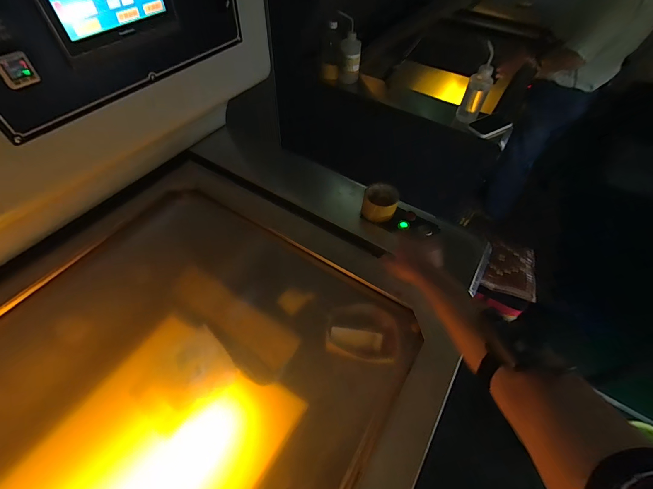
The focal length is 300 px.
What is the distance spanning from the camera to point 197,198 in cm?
92.5

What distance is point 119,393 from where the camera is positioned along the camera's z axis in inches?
30.54

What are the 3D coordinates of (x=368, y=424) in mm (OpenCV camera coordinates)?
(73, 312, 527)

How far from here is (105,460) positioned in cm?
72.9

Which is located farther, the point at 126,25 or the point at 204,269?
the point at 204,269

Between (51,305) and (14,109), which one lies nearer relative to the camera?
(14,109)

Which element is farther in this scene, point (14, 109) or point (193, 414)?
point (193, 414)

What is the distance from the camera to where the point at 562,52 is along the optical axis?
119.0 cm

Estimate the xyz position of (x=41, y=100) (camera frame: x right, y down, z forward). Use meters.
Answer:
(-0.379, -0.192, 0.405)

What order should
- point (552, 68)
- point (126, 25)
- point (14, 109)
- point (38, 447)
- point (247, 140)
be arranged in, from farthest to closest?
point (552, 68)
point (247, 140)
point (38, 447)
point (126, 25)
point (14, 109)

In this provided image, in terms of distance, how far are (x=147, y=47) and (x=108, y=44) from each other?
0.208 ft

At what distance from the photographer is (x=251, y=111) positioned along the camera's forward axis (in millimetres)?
1009

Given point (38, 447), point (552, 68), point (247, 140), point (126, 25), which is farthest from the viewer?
point (552, 68)

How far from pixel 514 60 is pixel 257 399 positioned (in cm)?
173.3

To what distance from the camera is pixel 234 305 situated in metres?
0.969

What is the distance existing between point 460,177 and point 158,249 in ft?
3.679

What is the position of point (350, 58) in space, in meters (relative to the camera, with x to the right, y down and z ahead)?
(0.091, -0.698, 1.139)

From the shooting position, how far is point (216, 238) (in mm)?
965

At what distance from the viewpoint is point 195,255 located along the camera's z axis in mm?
948

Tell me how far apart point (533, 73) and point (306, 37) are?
1051 mm

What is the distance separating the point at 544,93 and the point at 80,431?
2072mm

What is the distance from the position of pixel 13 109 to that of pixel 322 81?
1.045 m

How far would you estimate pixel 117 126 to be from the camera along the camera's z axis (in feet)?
1.979
